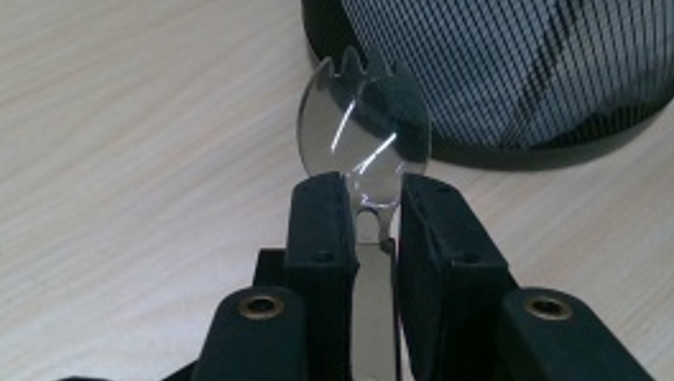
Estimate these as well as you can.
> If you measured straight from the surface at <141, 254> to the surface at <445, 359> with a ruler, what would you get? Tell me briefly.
The straight-line distance between the surface at <141, 254> and the surface at <445, 359> is 0.165 m.
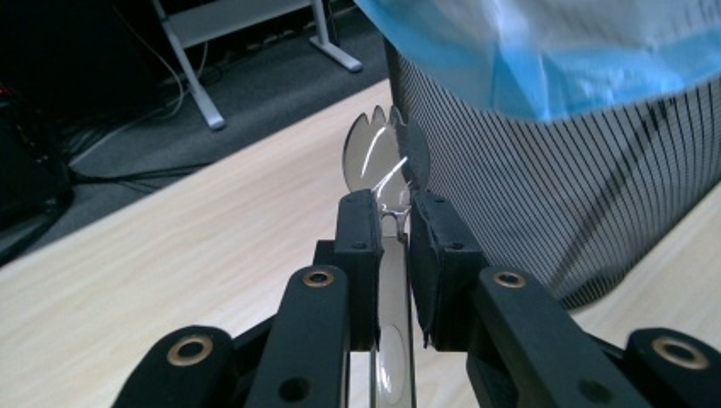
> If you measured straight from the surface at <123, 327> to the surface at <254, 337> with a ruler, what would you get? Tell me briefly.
The straight-line distance between the surface at <123, 327> and the surface at <254, 337> is 0.330 m.
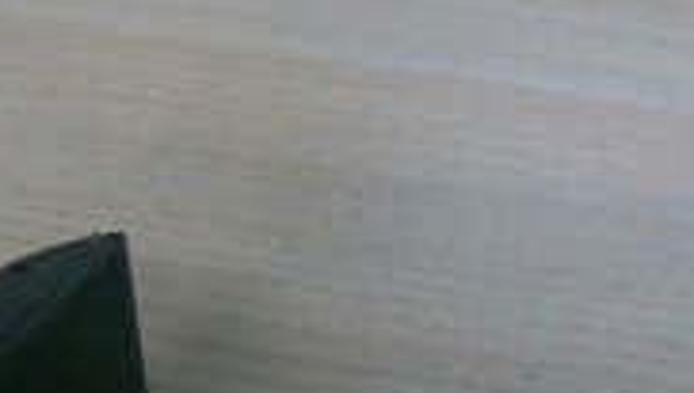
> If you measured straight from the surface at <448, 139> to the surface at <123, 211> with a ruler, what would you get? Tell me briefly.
The straight-line distance between the surface at <448, 139> and the surface at <123, 211> is 0.049 m.
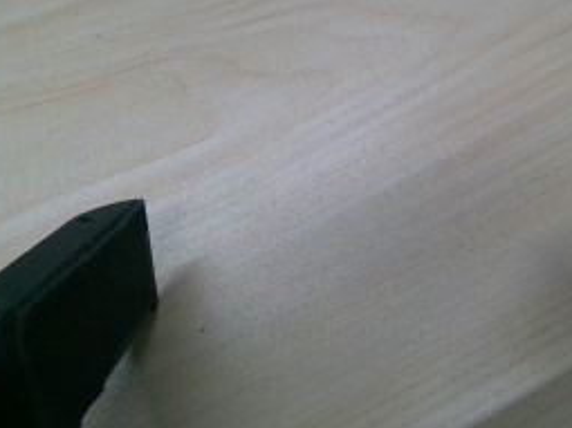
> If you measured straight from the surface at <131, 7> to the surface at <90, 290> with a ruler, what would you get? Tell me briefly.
The straight-line distance between the surface at <131, 7> and the surface at <90, 290> is 0.096 m.
